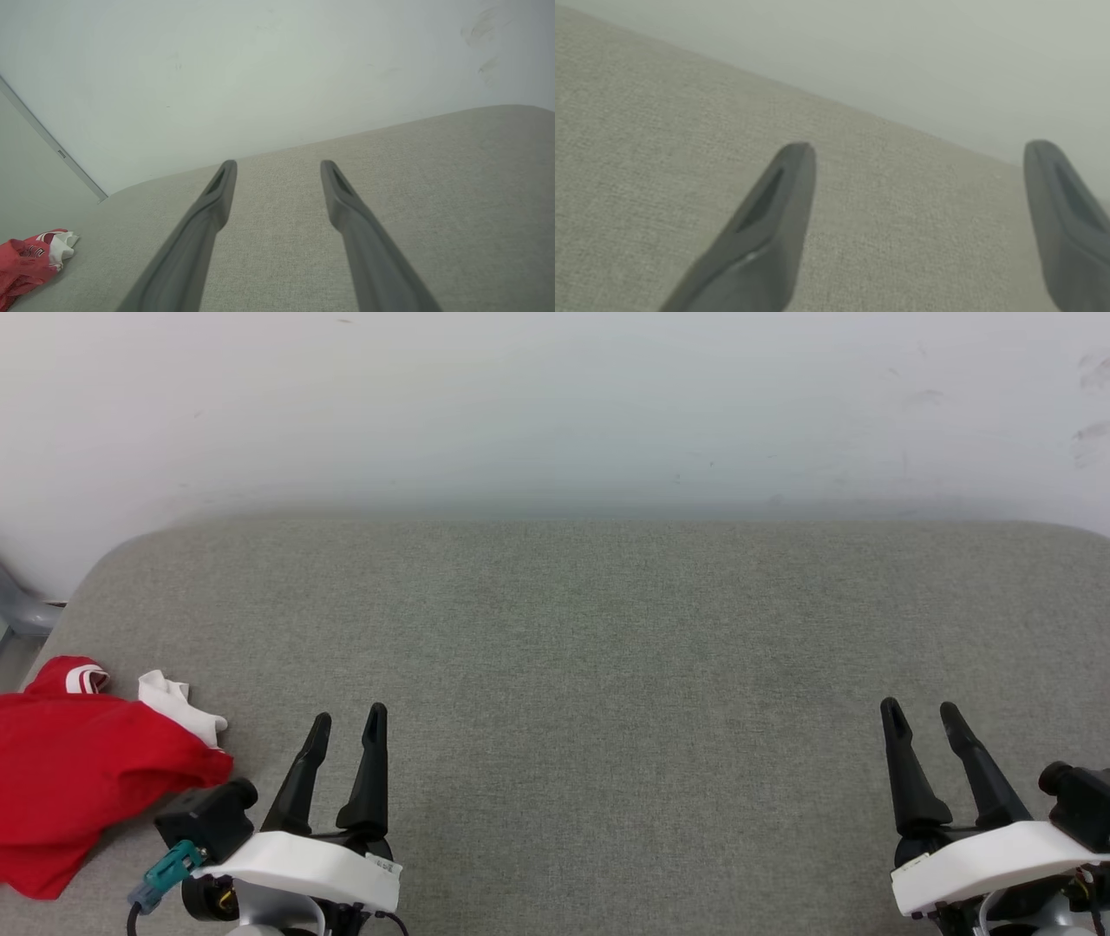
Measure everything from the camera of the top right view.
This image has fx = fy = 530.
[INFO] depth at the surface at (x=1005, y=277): 344 mm.
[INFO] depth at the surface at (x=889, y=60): 625 mm.
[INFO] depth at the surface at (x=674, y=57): 450 mm.
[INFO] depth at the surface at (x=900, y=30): 604 mm.
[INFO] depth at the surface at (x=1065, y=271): 76 mm.
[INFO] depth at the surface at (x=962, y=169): 451 mm.
